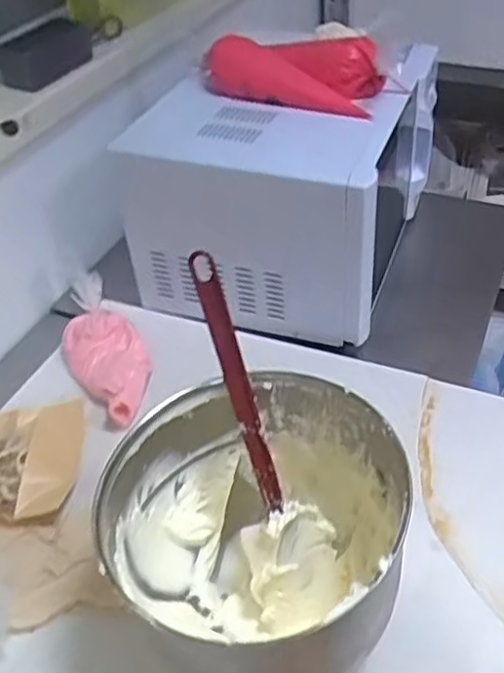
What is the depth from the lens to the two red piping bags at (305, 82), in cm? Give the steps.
Edges: (205, 75), (385, 77)
Real span across the view ~ 23.1 cm
Apparent span = sqrt((385 - 205)**2 + (77 - 75)**2) = 180 px
Focal length ~ 690 px
Distance = focal length * real span / apparent span = 690 * 23.1 / 180 = 88.6 cm
